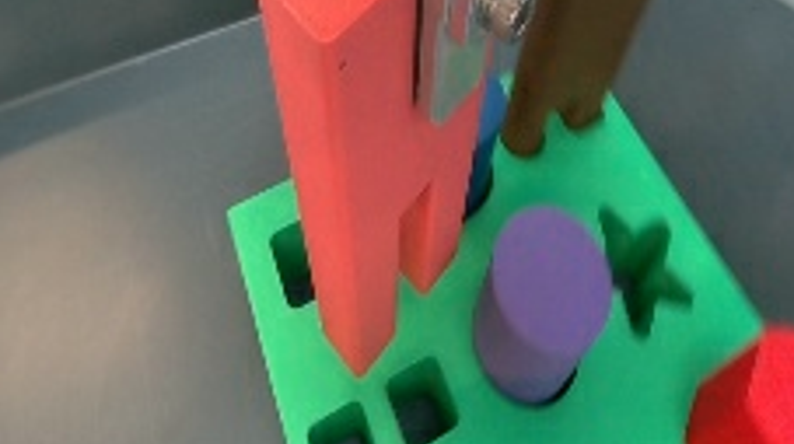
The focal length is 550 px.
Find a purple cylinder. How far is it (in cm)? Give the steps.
Pixel: (543, 302)
Opposite edges: (485, 289), (602, 325)
Size in pixels = √((602 - 485)² + (325 - 289)²) = 122 px
True size ≈ 4.7 cm
Depth = focal length · true size / size in pixels = 550 · 4.7 / 122 = 21.2 cm
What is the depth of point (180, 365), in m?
0.305
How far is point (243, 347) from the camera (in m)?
0.310
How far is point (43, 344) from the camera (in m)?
0.308
